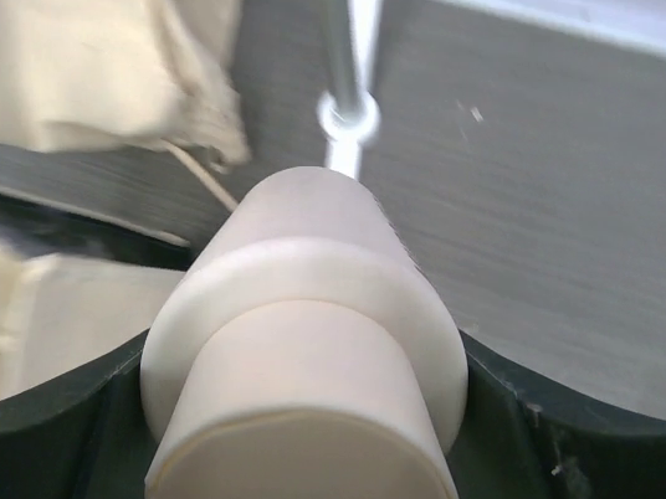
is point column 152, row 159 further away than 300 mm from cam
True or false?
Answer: true
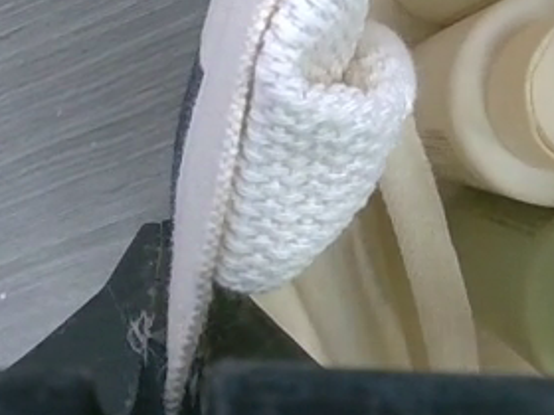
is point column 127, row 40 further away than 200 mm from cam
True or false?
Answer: true
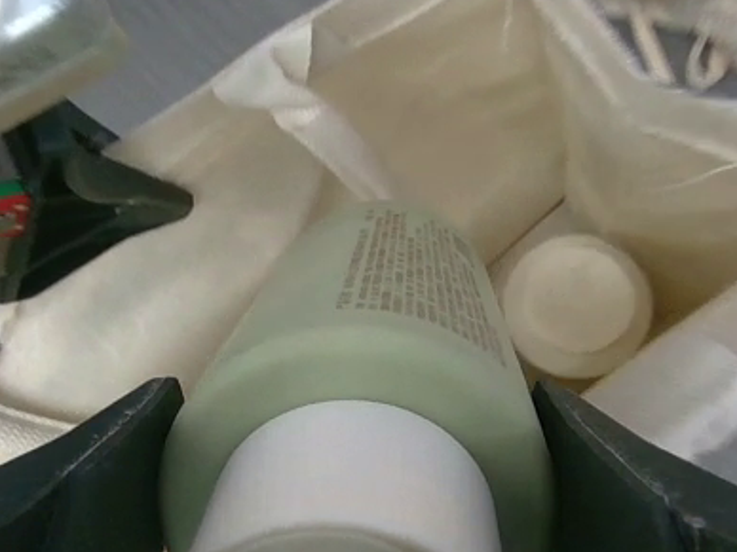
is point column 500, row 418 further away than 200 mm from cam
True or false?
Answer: false
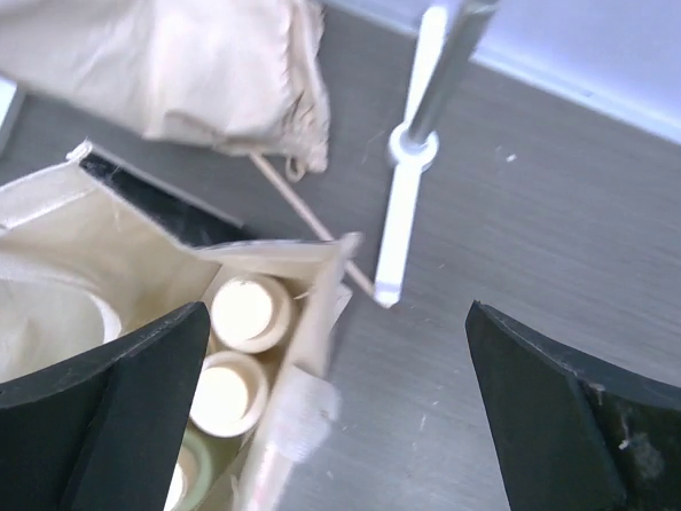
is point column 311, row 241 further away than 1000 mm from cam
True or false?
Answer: false
